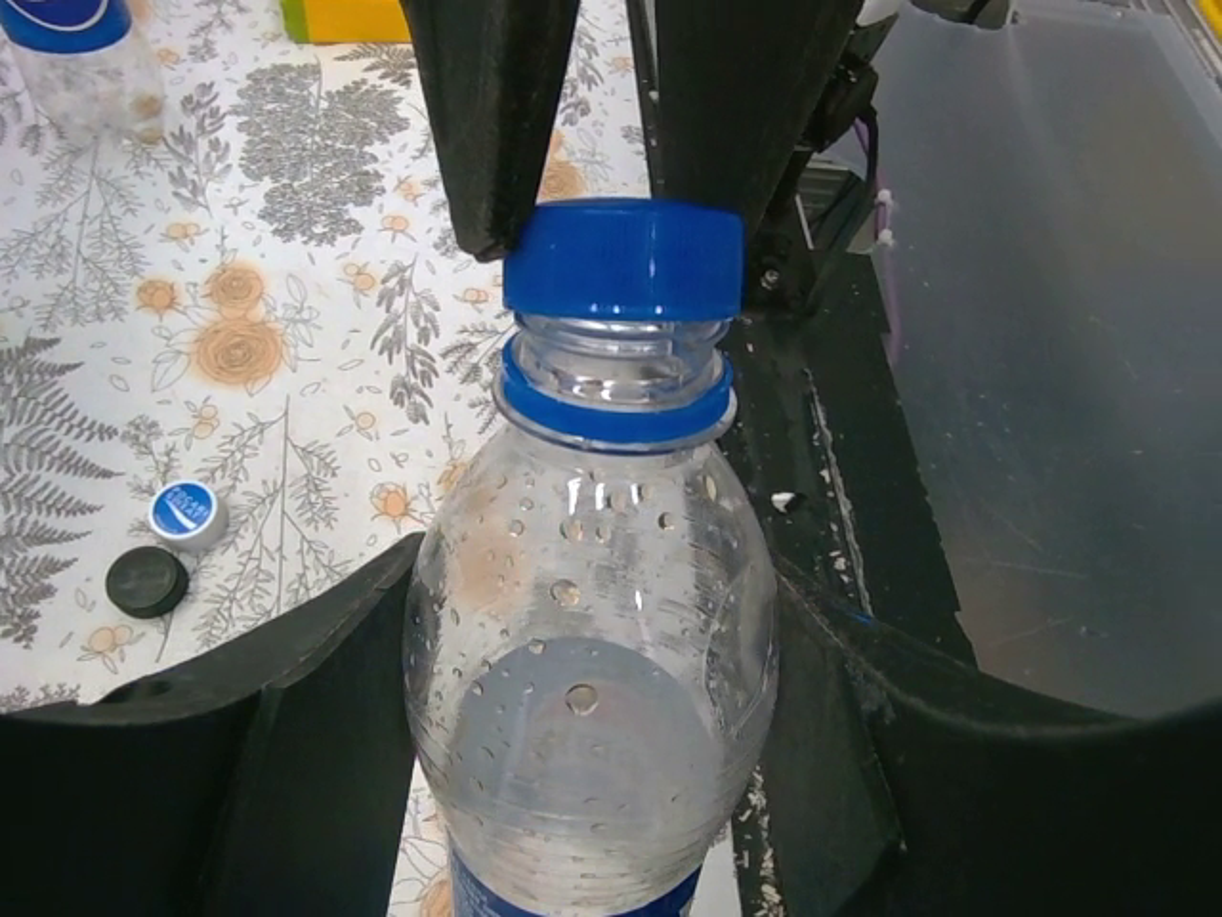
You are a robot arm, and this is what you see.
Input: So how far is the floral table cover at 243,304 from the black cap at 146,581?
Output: 16 cm.
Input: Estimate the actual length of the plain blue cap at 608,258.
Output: 3 cm.
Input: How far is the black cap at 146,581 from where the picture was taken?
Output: 32 cm.
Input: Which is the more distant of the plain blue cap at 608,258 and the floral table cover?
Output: The floral table cover.
